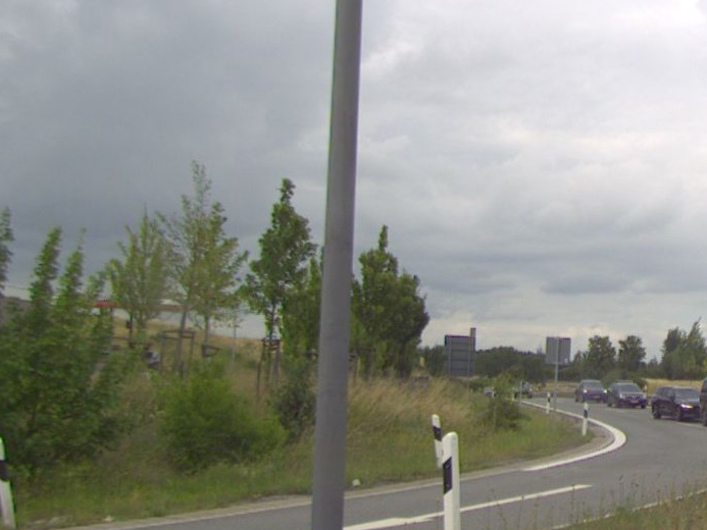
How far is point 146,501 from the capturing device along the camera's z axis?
47.9 feet

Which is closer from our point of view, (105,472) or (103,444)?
(105,472)

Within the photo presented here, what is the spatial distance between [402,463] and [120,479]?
4.93 metres

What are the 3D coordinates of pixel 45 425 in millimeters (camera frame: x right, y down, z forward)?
(-4471, 2370, 16463)

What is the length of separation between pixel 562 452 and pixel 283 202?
12.9 m

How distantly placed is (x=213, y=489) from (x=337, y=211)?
11.4 metres

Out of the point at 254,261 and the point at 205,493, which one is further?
the point at 254,261

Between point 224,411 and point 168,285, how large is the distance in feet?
33.4

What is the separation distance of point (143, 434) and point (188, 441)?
1.54 metres

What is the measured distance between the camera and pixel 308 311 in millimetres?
40773

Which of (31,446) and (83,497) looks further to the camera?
(31,446)

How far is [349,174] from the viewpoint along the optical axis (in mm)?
4836

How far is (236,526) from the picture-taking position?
11697 mm

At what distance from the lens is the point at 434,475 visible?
17.8 m

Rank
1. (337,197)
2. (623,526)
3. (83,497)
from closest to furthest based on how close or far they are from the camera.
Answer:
(337,197) < (623,526) < (83,497)

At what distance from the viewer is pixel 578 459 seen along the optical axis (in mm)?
20336

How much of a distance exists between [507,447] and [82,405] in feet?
33.5

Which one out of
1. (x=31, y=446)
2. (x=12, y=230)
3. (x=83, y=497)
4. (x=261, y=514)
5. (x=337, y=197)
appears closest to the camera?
(x=337, y=197)

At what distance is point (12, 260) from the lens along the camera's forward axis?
672 inches

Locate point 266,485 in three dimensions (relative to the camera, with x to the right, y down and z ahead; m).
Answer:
(-1.27, 3.25, 15.90)

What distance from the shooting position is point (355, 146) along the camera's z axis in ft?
15.9

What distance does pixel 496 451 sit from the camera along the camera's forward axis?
22659 millimetres

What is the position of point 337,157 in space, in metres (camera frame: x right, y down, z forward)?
(-0.05, -0.47, 4.81)
